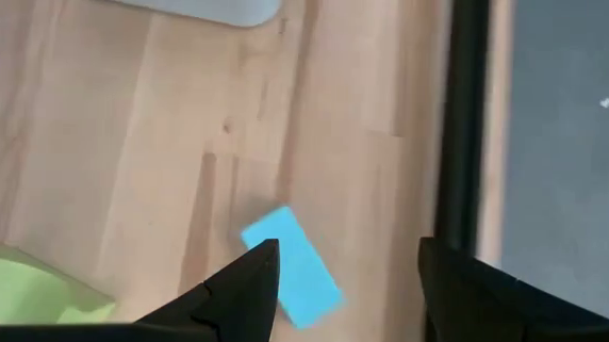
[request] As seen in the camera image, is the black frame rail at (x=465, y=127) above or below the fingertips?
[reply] above
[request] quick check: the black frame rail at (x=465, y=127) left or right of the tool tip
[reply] right
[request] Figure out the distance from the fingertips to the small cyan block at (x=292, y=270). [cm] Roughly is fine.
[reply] approx. 8 cm
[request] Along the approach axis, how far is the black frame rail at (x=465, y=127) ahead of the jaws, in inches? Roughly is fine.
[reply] approx. 5 in
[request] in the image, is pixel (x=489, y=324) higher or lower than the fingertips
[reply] lower
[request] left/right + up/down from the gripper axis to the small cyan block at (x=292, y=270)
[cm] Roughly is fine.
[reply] left: 3 cm; down: 5 cm
